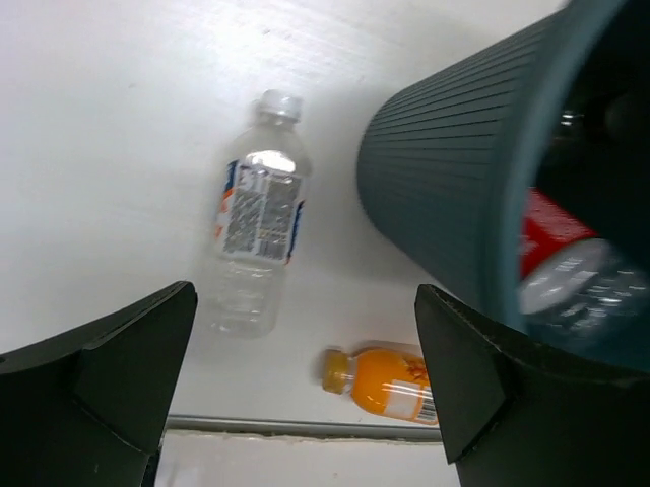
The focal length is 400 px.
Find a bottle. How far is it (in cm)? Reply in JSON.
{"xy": [387, 380], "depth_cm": 37.9}
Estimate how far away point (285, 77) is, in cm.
33.9
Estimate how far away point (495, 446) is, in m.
0.082
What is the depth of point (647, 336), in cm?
24.7
